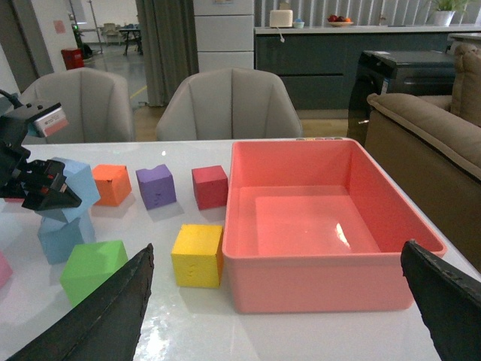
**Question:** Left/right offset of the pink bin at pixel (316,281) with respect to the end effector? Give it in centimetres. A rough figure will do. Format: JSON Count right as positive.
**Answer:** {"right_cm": 8}

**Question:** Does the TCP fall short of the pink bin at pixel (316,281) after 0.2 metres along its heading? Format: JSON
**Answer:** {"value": false}

